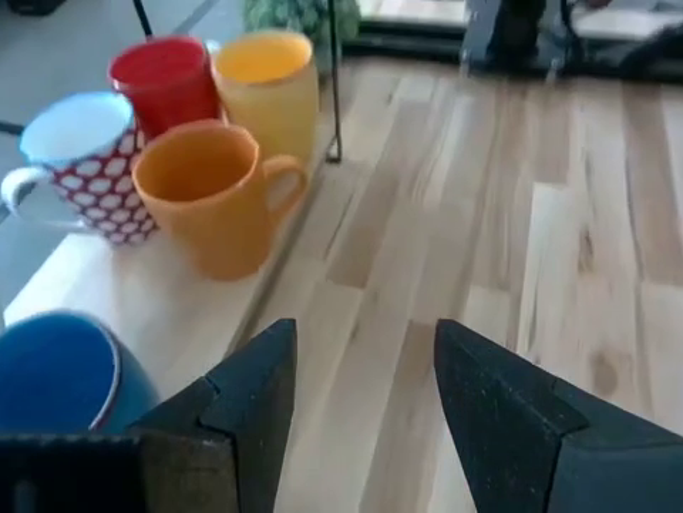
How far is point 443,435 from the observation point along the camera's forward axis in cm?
33.2

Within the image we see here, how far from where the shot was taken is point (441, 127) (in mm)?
544

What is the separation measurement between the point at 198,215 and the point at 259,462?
9.86 inches

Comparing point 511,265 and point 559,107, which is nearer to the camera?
point 511,265

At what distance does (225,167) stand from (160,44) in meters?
0.147

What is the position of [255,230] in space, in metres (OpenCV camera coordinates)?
(-0.064, -0.019, 0.341)

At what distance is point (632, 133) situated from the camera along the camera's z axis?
51.7cm

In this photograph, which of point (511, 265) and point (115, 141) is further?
point (511, 265)

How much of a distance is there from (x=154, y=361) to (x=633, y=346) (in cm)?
36.8

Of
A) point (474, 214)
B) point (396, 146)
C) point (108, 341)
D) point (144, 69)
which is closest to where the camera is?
point (108, 341)

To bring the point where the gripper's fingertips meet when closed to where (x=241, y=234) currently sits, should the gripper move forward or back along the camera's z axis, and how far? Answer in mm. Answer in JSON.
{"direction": "forward", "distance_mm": 223}

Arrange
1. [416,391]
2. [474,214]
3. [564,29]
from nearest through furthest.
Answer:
[416,391]
[474,214]
[564,29]

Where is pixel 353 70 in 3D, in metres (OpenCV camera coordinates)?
(0.016, -0.254, 0.631)

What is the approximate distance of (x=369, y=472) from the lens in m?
0.319

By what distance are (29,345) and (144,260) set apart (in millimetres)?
154

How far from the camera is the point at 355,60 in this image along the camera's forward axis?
646 millimetres

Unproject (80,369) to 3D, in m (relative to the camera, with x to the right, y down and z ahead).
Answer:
(-0.151, 0.065, 0.261)

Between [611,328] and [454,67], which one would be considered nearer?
[611,328]

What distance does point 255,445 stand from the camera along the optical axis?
0.064 metres

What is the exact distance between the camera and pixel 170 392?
315mm

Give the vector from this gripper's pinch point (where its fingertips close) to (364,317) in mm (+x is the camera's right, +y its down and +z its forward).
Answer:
(13, 32, 286)

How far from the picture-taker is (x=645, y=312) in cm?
38.2

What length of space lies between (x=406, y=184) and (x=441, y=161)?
0.053m

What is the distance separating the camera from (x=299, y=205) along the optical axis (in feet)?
1.415

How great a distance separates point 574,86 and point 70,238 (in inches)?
23.38

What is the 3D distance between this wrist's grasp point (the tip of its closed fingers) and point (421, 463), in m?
0.250

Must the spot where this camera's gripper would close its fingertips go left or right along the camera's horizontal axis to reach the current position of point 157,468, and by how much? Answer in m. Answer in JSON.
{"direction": "left", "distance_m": 0.021}
